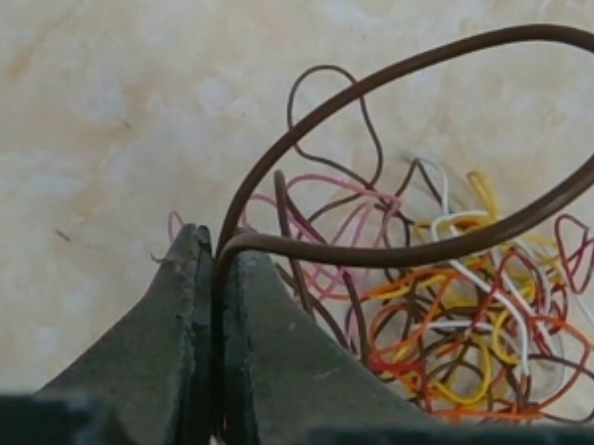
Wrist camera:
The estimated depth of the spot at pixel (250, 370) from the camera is 0.087 m.
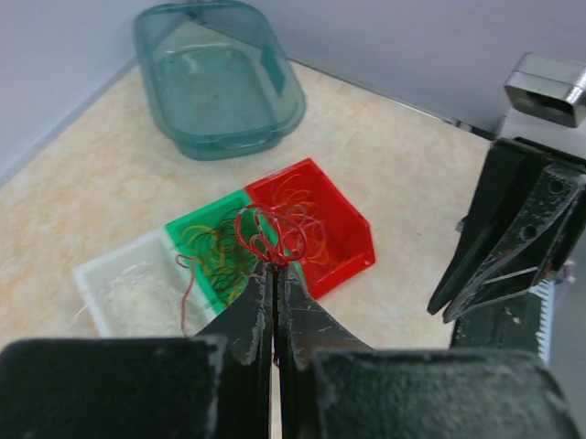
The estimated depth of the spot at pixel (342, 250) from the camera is 0.599 m.
